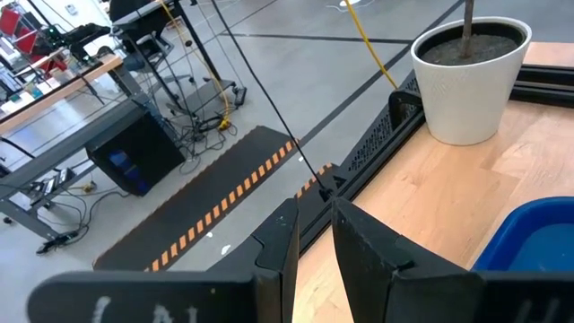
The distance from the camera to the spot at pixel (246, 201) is 1.74 meters.
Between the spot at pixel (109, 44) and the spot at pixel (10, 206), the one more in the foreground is the spot at pixel (10, 206).
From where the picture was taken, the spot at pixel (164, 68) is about 2.85 meters away.
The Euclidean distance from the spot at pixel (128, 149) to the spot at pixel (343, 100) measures 1.59 meters.
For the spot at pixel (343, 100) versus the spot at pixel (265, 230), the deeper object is the spot at pixel (343, 100).
